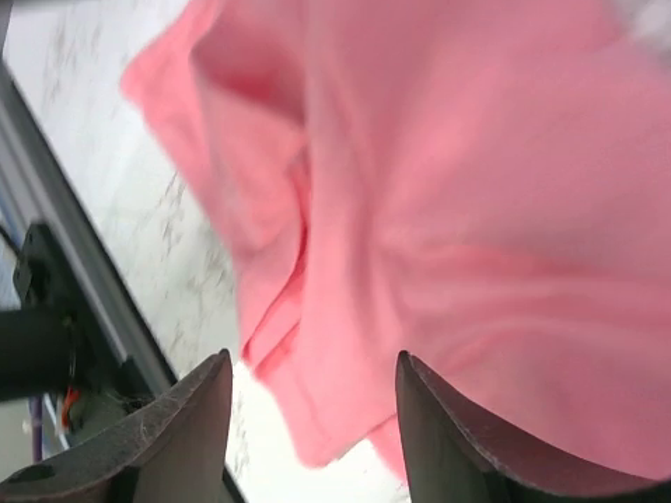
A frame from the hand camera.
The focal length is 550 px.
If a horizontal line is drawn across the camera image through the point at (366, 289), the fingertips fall below it.
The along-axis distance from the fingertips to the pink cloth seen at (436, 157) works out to 6.6 centimeters.
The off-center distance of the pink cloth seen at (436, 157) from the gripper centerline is 4.0 centimeters right.
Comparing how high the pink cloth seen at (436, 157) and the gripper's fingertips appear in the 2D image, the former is higher.
